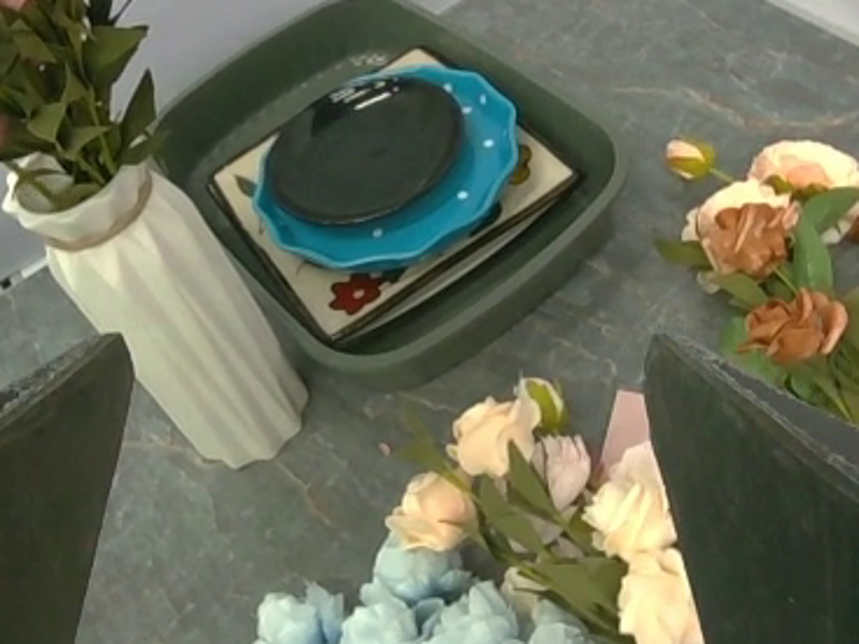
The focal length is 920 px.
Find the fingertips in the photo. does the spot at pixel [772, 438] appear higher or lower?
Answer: lower
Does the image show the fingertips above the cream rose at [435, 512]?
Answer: yes
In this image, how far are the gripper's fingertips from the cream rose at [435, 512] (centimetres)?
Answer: 32.8 centimetres
